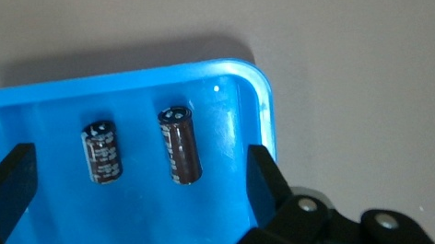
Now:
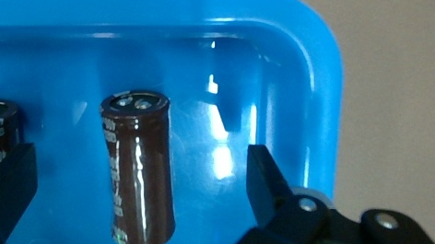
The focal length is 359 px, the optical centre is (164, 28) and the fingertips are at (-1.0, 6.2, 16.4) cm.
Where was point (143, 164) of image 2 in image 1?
[183, 144]
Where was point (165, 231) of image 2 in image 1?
[197, 173]
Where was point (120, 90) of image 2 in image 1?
[165, 108]
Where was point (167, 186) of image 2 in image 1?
[195, 153]
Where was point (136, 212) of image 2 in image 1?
[183, 166]
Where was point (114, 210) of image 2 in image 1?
[171, 167]
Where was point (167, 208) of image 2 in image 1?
[197, 163]
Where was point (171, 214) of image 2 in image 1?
[200, 166]
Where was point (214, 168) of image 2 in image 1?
[218, 139]
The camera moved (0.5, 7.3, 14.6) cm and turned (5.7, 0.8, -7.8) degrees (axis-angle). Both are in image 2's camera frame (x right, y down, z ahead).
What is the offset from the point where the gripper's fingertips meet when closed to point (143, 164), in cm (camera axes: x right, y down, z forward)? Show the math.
In image 1: (183, 144)
Lens distortion: small
Without the rotation = (183, 144) rotated by (-5.7, -0.8, 7.8) degrees = (160, 186)
Parallax in y = 186 - 164 = 22 px
Pixels from centre = 186 - 28 = 158 px
Depth = (focal length * move down - pixels from centre * move ahead) / parallax = (359 * 7.3 - 158 * 14.6) / 22 = (2620.7 - 2306.8) / 22 = 313.9 / 22 = 14.3 cm
Right of the camera = (x - centre x) * depth / focal length = (143 - 164) * 14.3 / 359 = -0.8 cm
Down from the camera = (y - centre y) * depth / focal length = (164 - 28) * 14.3 / 359 = 5.4 cm
From the fingertips = (right, down, depth) - fingertips = (-0.8, 5.4, 14.3) - (-1.0, 6.2, 16.4) = (0.2, -0.8, -2.1) cm
Would the fingertips close on that exact spot? maybe
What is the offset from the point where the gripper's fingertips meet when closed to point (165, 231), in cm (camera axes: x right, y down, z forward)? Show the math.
In image 1: (197, 173)
Lens distortion: small
Without the rotation = (197, 173) rotated by (-5.7, -0.8, 7.8) degrees = (170, 219)
Parallax in y = 219 - 231 = -12 px
Pixels from centre = 219 - 28 = 191 px
Depth = (focal length * move down - pixels from centre * move ahead) / parallax = (359 * 7.3 - 191 * 14.6) / (-12) = (2620.7 - 2788.6) / (-12) = -167.9 / (-12) = 14.0 cm
Right of the camera = (x - centre x) * depth / focal length = (165 - 164) * 14.0 / 359 = 0.0 cm
Down from the camera = (y - centre y) * depth / focal length = (231 - 28) * 14.0 / 359 = 7.9 cm
From the fingertips = (right, down, depth) - fingertips = (0.0, 7.9, 14.0) - (-1.0, 6.2, 16.4) = (1.0, 1.7, -2.4) cm
Would the fingertips close on that exact spot? maybe
